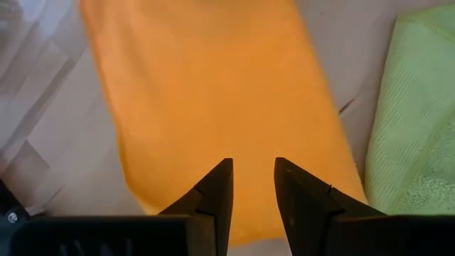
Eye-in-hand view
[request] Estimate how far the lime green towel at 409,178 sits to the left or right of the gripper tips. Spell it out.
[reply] one hundred nineteen millimetres to the right
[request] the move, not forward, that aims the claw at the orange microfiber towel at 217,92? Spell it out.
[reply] twenty-one millimetres to the left and eighteen millimetres up
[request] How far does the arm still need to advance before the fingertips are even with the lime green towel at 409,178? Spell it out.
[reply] forty-five millimetres
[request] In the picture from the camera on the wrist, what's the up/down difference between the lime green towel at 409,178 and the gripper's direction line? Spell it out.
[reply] thirty-two millimetres down
